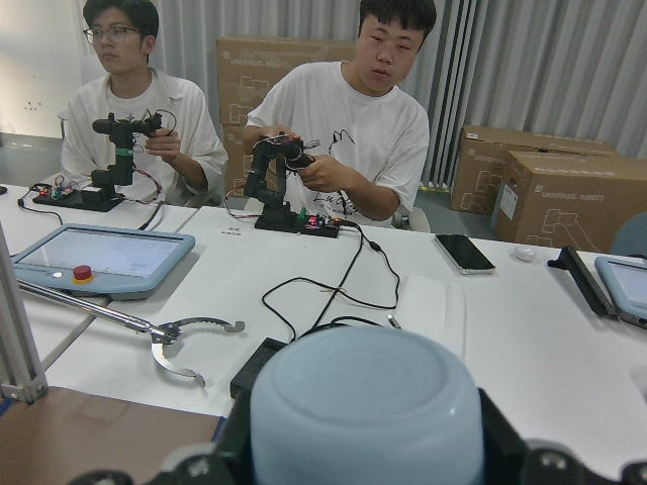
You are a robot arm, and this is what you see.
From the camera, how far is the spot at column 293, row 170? approx. 45 inches
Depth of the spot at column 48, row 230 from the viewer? approx. 40 inches
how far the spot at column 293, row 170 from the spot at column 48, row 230 approx. 22 inches
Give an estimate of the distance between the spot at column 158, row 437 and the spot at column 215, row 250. approx. 21 inches
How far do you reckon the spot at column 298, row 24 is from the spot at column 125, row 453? approx. 118 inches
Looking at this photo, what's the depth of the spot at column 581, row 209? approx. 97 inches
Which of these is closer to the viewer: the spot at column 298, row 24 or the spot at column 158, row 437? the spot at column 158, row 437
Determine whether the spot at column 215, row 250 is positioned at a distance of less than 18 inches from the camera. nope
